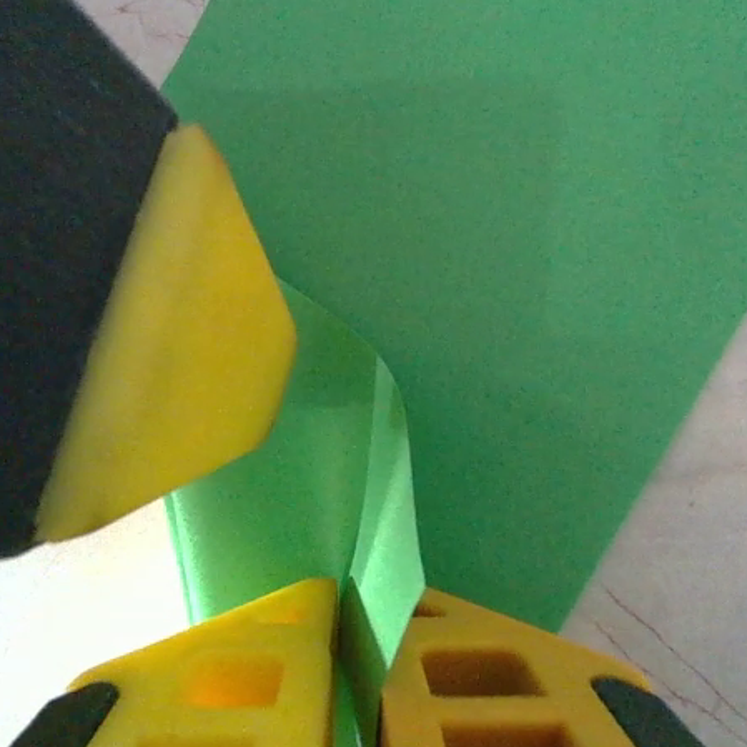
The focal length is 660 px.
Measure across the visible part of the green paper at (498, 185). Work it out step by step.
Physical size ≈ 9.8 cm
Opposite edges: (203, 16), (735, 322)
Apparent size = √((735 - 203)² + (322 - 16)²) = 614 px
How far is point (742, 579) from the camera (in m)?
0.081
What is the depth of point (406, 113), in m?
0.100
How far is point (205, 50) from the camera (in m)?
0.112
